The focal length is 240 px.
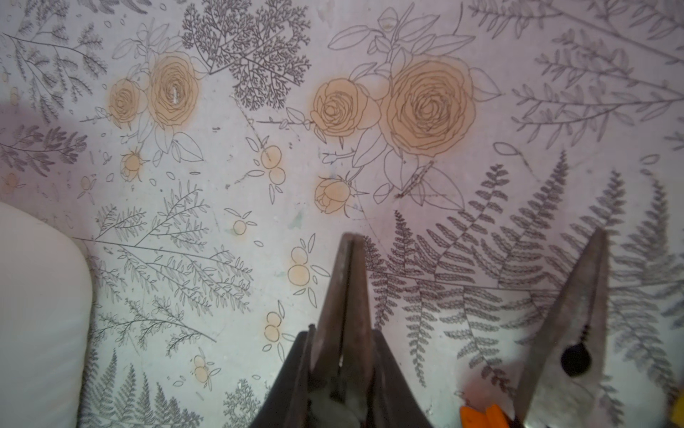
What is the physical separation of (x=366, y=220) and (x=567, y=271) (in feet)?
0.274

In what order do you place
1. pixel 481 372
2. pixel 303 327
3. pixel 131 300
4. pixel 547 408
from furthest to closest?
pixel 131 300
pixel 303 327
pixel 481 372
pixel 547 408

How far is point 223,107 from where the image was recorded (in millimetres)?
132

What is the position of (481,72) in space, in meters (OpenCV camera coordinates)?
(0.060, -0.053, 0.100)

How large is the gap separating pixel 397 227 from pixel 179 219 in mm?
128

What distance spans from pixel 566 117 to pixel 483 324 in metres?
0.085

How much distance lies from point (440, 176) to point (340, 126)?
0.052 metres

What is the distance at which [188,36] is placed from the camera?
0.134 meters

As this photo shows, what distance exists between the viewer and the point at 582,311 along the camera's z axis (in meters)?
0.082

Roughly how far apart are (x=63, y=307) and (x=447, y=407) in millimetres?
239

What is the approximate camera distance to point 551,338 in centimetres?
8.6

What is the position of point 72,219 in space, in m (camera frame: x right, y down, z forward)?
(-0.186, 0.006, 0.168)

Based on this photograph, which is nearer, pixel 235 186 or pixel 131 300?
pixel 235 186

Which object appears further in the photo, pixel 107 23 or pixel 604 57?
pixel 107 23

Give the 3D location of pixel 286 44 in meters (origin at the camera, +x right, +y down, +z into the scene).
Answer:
(-0.025, -0.077, 0.120)

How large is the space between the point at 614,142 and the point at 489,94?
4.7 centimetres

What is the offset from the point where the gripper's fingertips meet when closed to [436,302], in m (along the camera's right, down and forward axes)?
(0.045, -0.011, 0.015)

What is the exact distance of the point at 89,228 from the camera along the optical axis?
165mm

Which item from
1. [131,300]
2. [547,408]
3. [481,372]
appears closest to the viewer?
[547,408]

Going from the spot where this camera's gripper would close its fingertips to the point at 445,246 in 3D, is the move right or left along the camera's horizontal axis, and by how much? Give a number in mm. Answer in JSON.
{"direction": "right", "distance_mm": 48}

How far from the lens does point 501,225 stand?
10.2cm

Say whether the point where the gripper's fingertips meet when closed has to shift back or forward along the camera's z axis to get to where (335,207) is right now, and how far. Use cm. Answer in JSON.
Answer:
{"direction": "forward", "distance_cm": 2.5}

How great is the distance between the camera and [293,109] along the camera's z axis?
12.2cm

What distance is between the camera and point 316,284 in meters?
0.125

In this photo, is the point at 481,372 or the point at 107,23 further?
the point at 107,23

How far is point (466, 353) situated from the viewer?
0.108 m

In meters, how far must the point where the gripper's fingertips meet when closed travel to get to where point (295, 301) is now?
0.042
